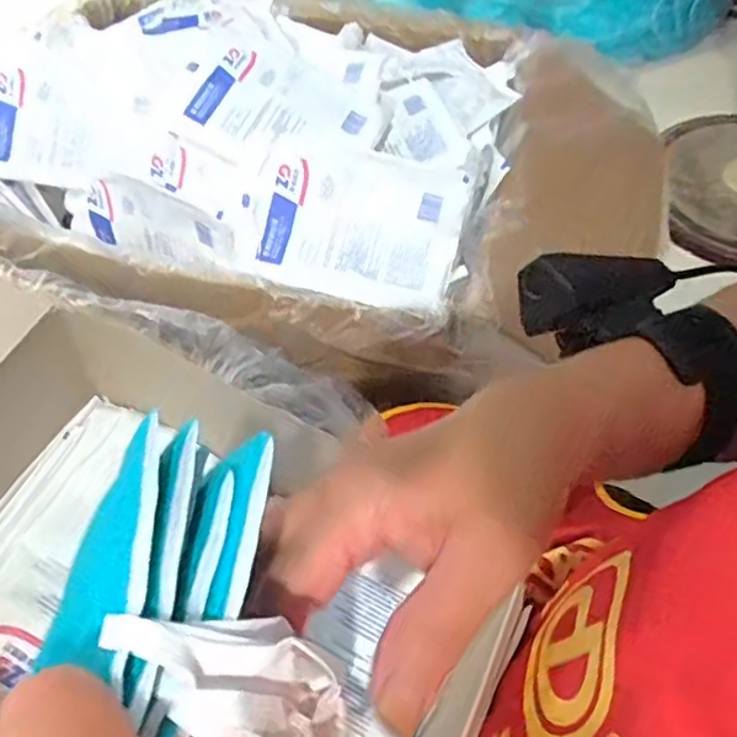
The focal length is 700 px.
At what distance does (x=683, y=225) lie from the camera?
1.381m

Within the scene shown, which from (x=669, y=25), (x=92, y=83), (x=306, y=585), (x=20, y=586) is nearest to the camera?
(x=306, y=585)

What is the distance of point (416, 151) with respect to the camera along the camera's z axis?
0.683 meters

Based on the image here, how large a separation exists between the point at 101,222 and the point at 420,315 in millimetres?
321

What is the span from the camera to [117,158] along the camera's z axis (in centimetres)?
66.1

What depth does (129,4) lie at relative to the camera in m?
0.928

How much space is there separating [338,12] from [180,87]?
31.2 centimetres

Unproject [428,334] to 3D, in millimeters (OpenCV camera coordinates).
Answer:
(47, -27, 559)

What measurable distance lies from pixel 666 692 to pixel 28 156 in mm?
671

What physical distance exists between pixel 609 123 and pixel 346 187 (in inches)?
14.82

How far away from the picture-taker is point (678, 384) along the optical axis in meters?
0.266

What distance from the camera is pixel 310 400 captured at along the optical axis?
1.753ft

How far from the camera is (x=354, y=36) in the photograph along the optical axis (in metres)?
0.867

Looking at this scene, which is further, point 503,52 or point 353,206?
point 503,52

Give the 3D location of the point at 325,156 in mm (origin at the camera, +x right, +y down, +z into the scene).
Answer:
(-38, -185, 616)

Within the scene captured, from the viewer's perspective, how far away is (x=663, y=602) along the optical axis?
0.221 meters

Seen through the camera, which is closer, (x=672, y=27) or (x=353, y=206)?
(x=353, y=206)

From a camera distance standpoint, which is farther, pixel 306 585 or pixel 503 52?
pixel 503 52

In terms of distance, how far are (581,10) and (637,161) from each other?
1.298 m

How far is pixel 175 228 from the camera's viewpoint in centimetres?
62.7

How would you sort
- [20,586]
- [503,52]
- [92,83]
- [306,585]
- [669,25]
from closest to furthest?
[306,585] < [20,586] < [92,83] < [503,52] < [669,25]

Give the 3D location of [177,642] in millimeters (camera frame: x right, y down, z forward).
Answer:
(-43, 61, 155)

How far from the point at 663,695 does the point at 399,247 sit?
17.75 inches
